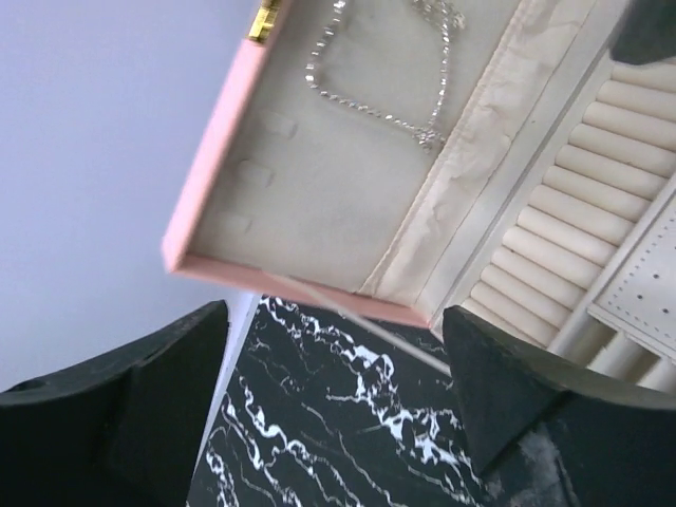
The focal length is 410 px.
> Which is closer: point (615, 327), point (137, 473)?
point (137, 473)
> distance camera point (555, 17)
0.222 meters
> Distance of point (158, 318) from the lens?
0.480 meters
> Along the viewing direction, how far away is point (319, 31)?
0.170 meters
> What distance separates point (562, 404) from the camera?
0.070 meters
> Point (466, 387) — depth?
0.122 meters
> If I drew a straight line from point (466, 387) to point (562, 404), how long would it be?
0.053 meters
